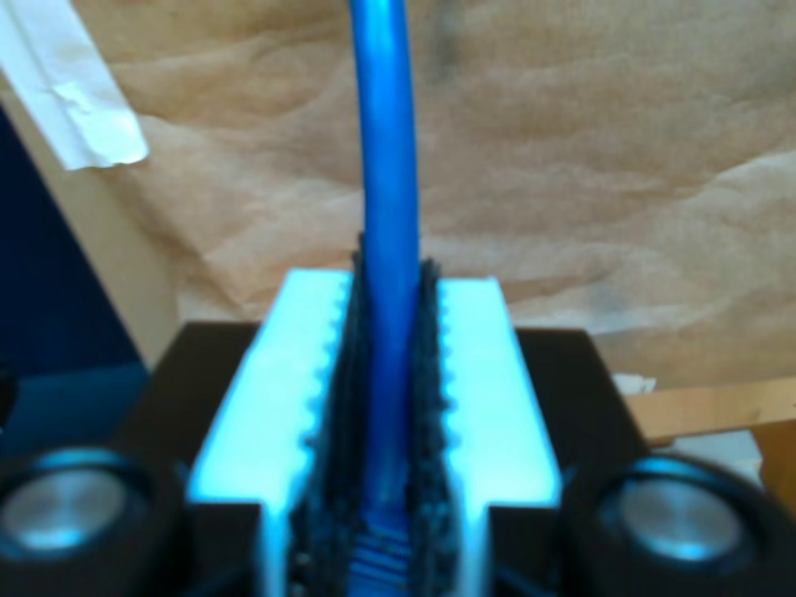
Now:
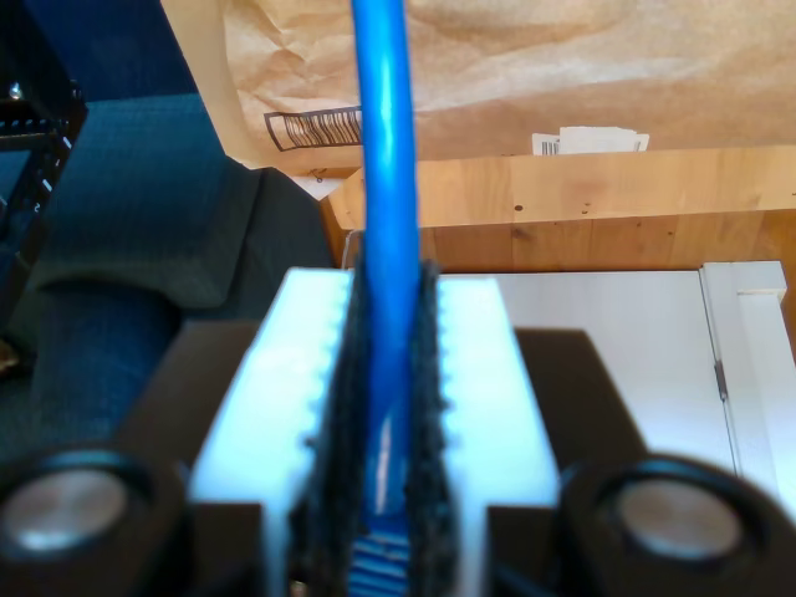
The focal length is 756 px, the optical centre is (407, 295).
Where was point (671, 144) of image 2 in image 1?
[679, 385]
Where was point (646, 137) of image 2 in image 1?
[652, 380]
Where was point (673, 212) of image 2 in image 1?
[670, 432]
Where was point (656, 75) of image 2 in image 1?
[659, 322]
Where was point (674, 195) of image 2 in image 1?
[670, 416]
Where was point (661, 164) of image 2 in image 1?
hidden
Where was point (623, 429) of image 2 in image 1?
on the gripper
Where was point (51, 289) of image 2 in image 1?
out of view
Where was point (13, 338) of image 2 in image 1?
out of view
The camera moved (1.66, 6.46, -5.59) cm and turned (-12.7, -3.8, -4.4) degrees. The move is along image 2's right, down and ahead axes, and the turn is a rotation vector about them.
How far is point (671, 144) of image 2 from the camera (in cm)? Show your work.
Match in image 1: (679, 385)
Lens distortion: small
Without the rotation = (679, 385) rotated by (12.7, 3.8, 4.4) degrees = (734, 240)
Shift in y = 240 - 144 = 96 px
Pixels from centre = 240 - 295 = -55 px
Depth = (focal length * move down - pixels from centre * move ahead) / shift = (756 * 6.46 - (-55) * (-5.59)) / 96 = (4883.76 - 307.45) / 96 = 4576.31 / 96 = 47.7 cm
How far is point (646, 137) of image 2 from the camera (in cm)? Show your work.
Match in image 1: (652, 380)
Lens distortion: small
Without the rotation = (652, 380) rotated by (12.7, 3.8, 4.4) degrees = (707, 233)
Shift in y = 233 - 137 = 96 px
Pixels from centre = 233 - 295 = -62 px
Depth = (focal length * move down - pixels from centre * move ahead) / shift = (756 * 6.46 - (-62) * (-5.59)) / 96 = (4883.76 - 346.58) / 96 = 4537.18 / 96 = 47.3 cm
